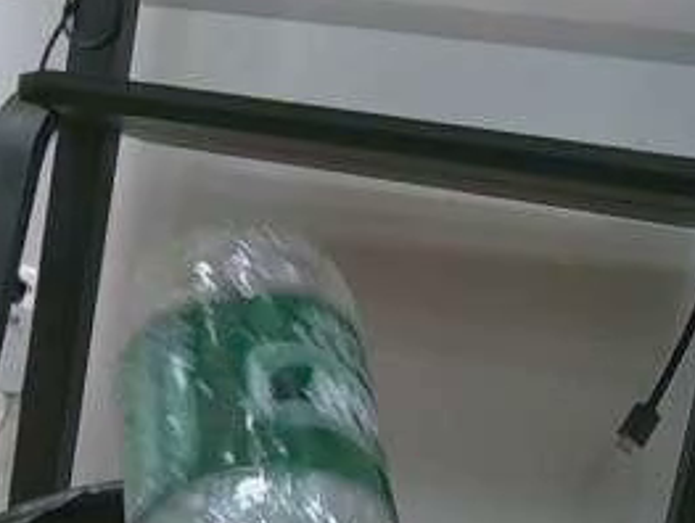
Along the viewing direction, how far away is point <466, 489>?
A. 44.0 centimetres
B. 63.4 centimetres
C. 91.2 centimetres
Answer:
C. 91.2 centimetres
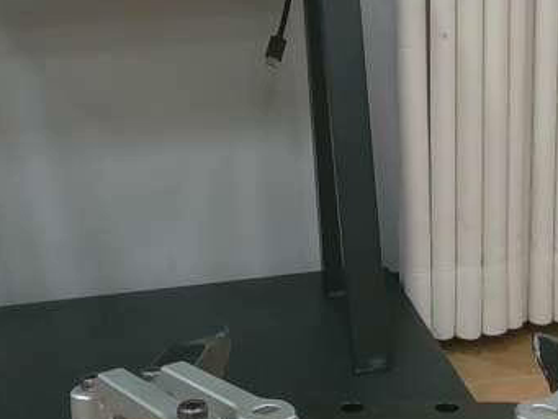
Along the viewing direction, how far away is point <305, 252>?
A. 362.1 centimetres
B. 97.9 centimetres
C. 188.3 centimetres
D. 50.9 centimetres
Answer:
B. 97.9 centimetres
